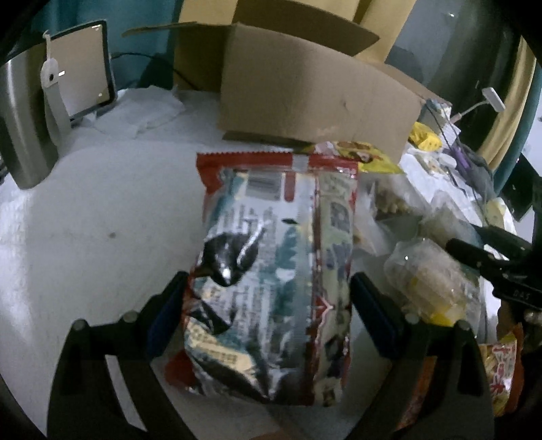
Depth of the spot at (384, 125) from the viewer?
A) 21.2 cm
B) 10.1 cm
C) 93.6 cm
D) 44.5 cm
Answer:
A)
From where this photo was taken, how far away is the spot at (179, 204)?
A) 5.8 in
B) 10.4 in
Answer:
A)
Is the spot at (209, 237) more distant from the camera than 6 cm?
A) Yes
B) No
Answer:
A)
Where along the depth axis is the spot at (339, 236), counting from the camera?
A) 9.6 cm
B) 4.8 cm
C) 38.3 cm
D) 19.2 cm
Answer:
A)
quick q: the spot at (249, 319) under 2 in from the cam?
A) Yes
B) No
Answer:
B)
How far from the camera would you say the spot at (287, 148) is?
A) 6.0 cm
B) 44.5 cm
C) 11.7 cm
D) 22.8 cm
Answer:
D)
